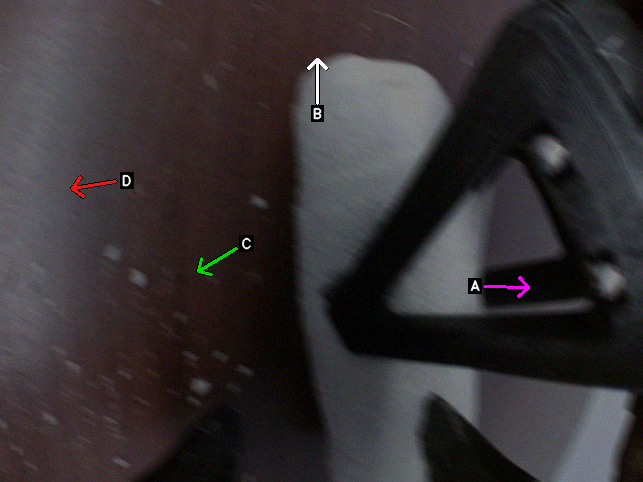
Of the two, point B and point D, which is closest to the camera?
point D

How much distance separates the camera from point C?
93 millimetres

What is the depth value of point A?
94 millimetres

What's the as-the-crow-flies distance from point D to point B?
84 millimetres

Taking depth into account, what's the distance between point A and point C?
101 millimetres

